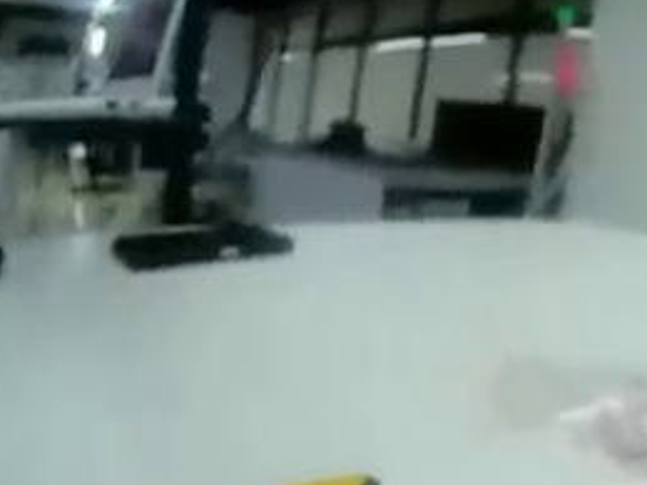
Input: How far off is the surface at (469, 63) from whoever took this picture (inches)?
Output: approximately 157 in
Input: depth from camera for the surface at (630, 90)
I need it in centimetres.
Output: approximately 266 cm
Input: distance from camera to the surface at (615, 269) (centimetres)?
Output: approximately 55 cm
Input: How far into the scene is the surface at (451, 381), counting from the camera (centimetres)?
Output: approximately 26 cm
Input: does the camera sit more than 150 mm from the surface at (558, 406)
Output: yes
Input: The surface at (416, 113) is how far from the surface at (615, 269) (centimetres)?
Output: approximately 406 cm
